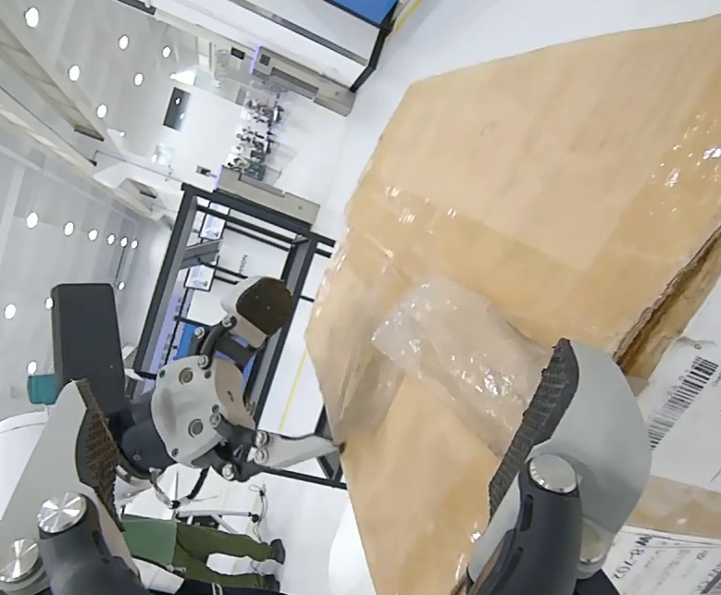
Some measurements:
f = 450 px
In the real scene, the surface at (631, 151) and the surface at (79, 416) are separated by 6.8 in, point to point.
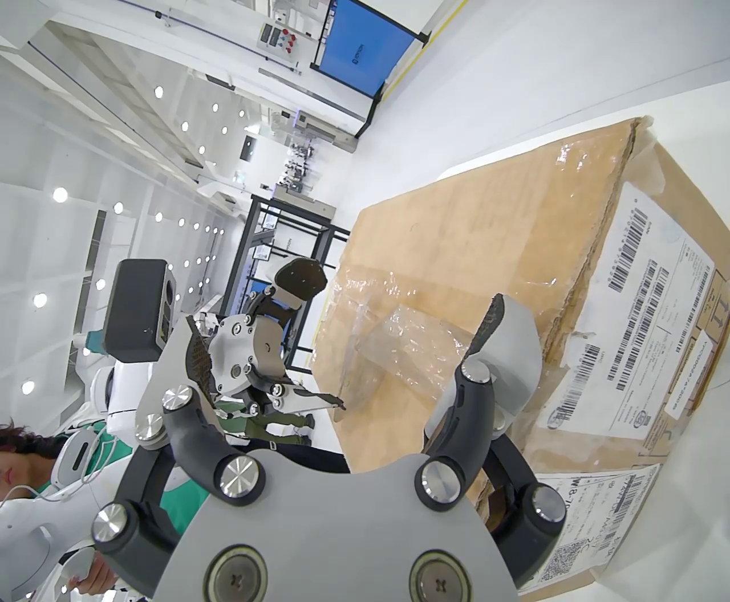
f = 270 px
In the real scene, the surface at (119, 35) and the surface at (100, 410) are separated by 143.8 in, point to point.
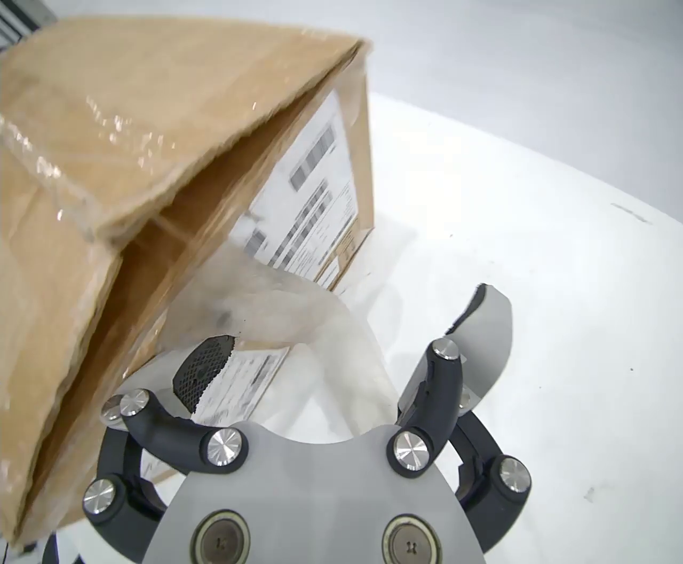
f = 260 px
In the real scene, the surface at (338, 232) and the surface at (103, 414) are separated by 5.9 in, point to point.
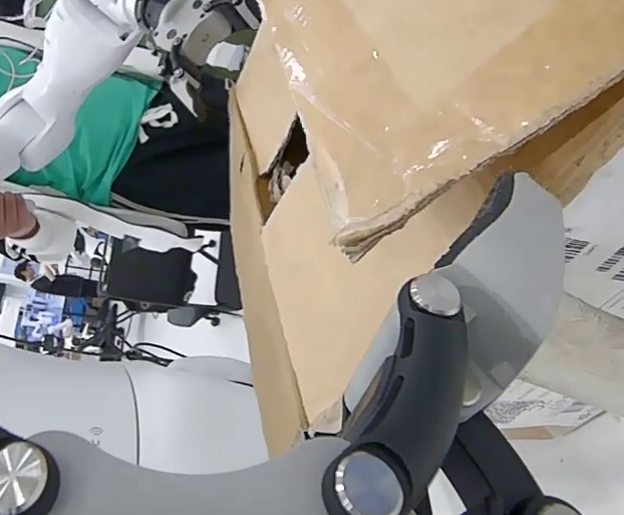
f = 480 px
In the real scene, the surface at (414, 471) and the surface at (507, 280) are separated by 1.5 in, point to point.
